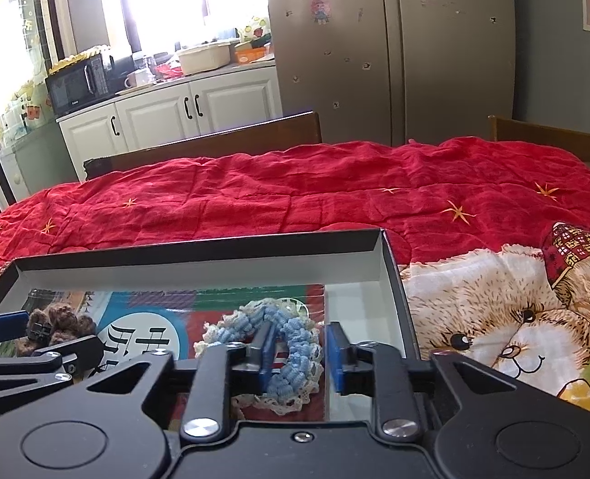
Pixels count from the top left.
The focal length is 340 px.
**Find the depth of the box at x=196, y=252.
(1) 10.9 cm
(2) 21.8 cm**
(2)

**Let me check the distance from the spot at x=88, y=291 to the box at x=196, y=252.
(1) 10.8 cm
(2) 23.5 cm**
(1)

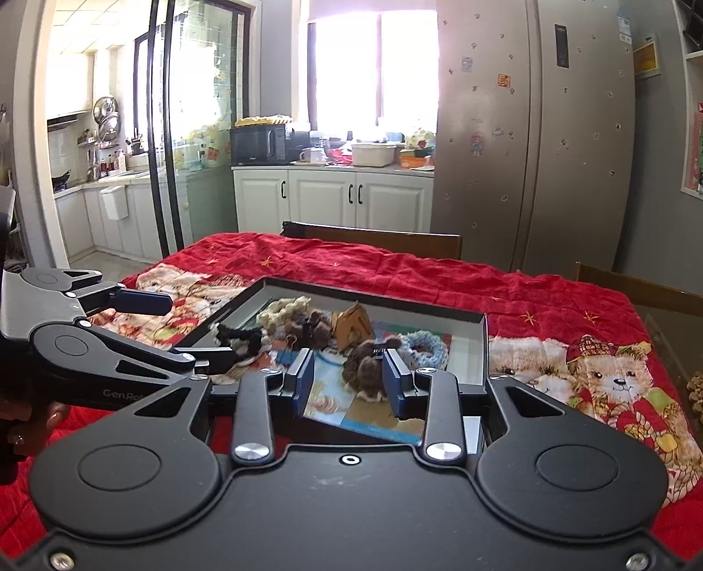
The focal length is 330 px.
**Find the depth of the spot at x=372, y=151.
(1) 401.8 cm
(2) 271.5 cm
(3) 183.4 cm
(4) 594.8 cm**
(3)

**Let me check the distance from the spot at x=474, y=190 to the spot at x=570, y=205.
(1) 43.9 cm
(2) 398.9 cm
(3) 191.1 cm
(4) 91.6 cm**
(1)

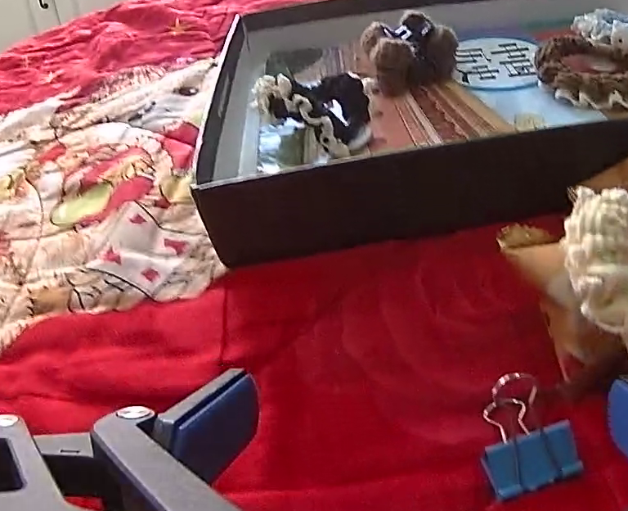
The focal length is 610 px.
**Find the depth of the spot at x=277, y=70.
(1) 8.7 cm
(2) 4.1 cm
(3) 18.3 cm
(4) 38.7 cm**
(4)

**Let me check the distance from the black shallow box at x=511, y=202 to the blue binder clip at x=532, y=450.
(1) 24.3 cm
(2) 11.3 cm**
(2)

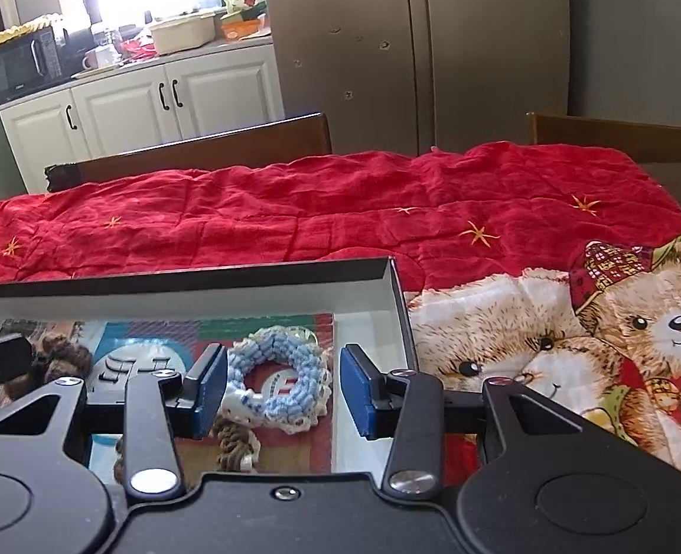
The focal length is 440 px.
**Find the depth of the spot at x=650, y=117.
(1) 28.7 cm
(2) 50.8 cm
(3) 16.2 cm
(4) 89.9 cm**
(4)

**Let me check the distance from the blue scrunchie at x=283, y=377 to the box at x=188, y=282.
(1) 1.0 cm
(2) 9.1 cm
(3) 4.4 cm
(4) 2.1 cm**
(2)

